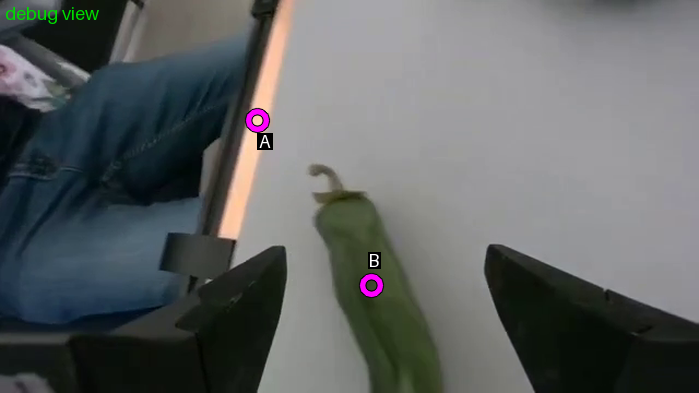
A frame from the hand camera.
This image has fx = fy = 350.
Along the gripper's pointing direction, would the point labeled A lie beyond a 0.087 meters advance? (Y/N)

Y

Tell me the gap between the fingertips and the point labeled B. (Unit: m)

0.048 meters

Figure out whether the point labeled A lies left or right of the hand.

left

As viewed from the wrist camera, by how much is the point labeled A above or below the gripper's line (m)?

0.021 meters up

